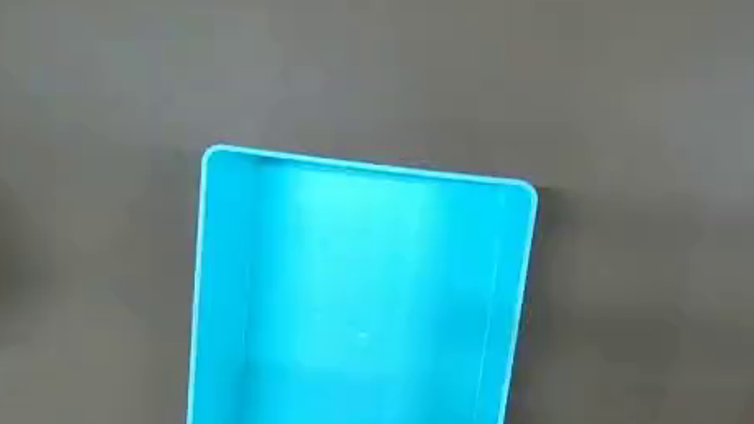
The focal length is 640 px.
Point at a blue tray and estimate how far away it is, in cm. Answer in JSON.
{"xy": [360, 348], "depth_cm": 57.9}
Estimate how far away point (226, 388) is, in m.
0.545
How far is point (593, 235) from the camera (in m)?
0.559
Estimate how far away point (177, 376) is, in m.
0.587
